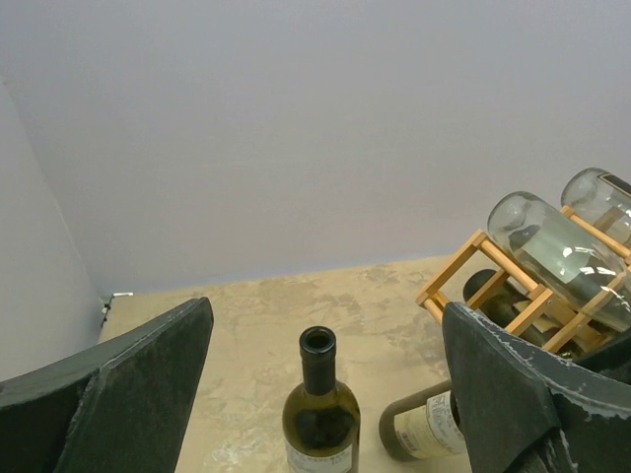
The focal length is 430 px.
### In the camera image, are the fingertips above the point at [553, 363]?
Yes.

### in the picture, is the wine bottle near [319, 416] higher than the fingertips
No.

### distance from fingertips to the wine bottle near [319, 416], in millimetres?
That's about 260 millimeters.

